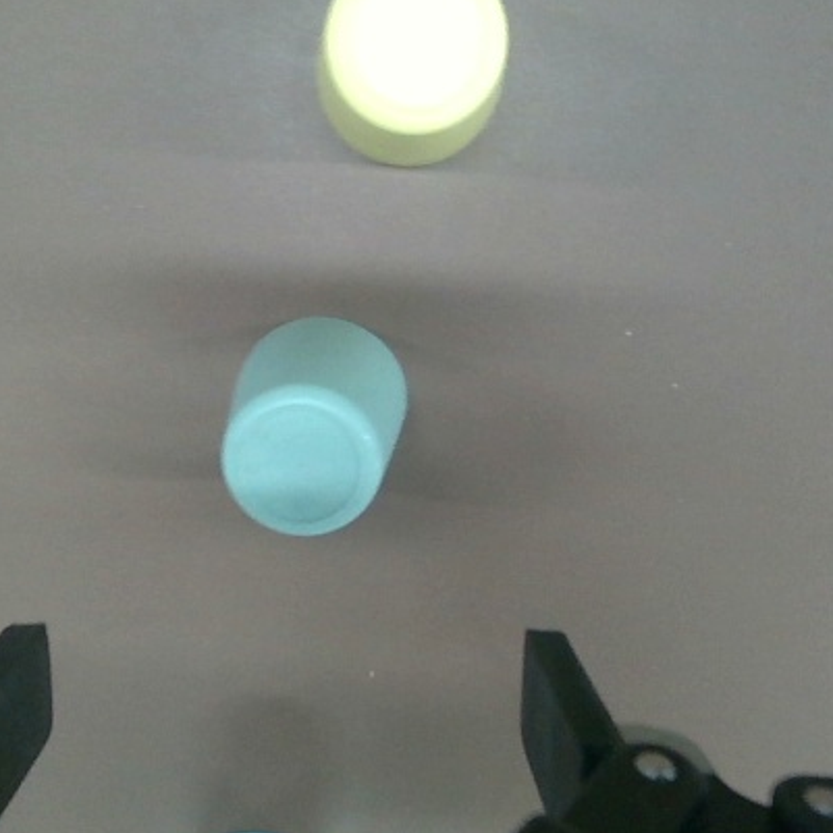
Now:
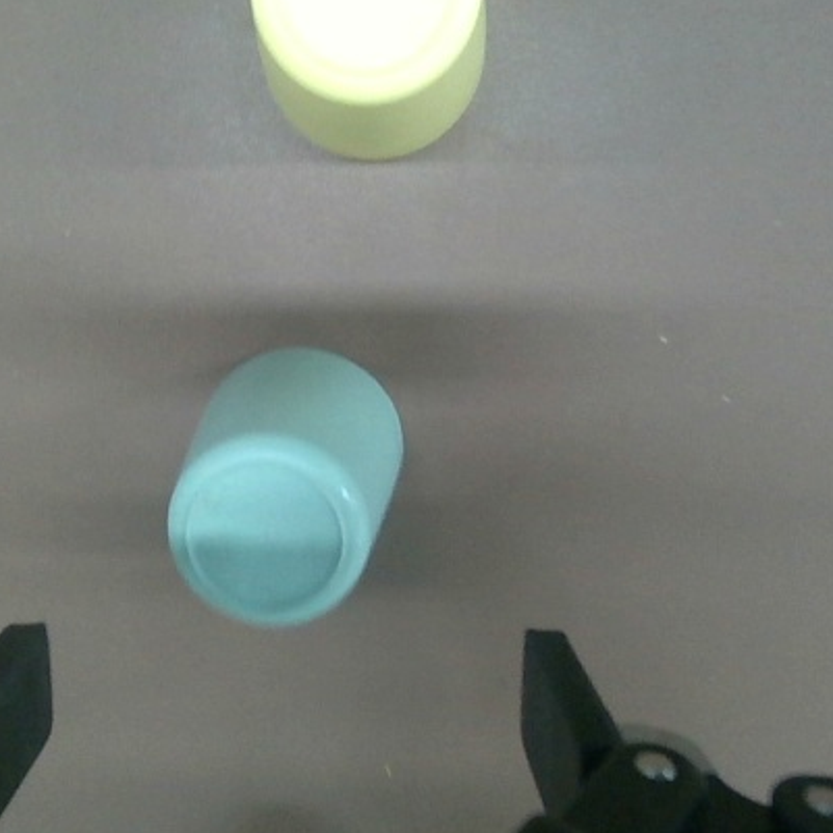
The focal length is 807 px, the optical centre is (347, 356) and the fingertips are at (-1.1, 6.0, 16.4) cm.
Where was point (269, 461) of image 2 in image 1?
[308, 406]
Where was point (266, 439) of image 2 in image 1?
[305, 389]
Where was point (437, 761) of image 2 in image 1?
[415, 668]
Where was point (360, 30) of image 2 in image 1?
[409, 77]
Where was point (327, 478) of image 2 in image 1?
[353, 423]
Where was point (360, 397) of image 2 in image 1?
[378, 361]
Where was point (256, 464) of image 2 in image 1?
[297, 408]
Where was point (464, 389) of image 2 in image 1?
[461, 361]
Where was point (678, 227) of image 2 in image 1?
[648, 240]
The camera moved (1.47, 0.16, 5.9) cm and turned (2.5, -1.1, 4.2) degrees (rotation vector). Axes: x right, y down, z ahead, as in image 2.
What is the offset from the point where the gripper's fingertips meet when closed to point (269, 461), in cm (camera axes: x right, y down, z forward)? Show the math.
Match in image 1: (308, 406)
Lens distortion: small
With the camera's turn undone = (308, 406) rotated by (-2.5, 1.1, -4.2) degrees = (328, 444)
Disparity in x = 328 - 269 = 59 px
Pixels from centre = 328 - 347 = -19 px
Depth = (focal length * move right - pixels from centre * move ahead) / disparity = (807 * 1.47 - (-19) * 5.9) / 59 = (1186.29 - (-112.1)) / 59 = 1298.39 / 59 = 22.0 cm
Right of the camera = (x - centre x) * depth / focal length = (269 - 347) * 22.0 / 807 = -2.1 cm
Down from the camera = (y - centre y) * depth / focal length = (461 - 356) * 22.0 / 807 = 2.9 cm
From the fingertips = (right, down, depth) - fingertips = (-2.1, 2.9, 22.0) - (-1.1, 6.0, 16.4) = (-1.0, -3.1, 5.6) cm
Between the fingers? no
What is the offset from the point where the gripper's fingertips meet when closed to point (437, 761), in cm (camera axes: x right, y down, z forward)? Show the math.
Match in image 1: (415, 668)
Lens distortion: small
With the camera's turn undone = (415, 668) rotated by (-2.5, 1.1, -4.2) degrees = (456, 703)
Disparity in y = 703 - 761 = -58 px
Pixels from centre = 703 - 356 = 347 px
Depth = (focal length * move down - pixels from centre * move ahead) / disparity = (807 * 0.16 - 347 * 5.9) / (-58) = (129.12 - 2047.3) / (-58) = -1918.18 / (-58) = 33.1 cm
Right of the camera ≈ 3.7 cm
Down from the camera ≈ 16.8 cm
From the fingertips = (right, down, depth) - fingertips = (3.7, 16.8, 33.1) - (-1.1, 6.0, 16.4) = (4.8, 10.8, 16.7) cm
Between the fingers? no
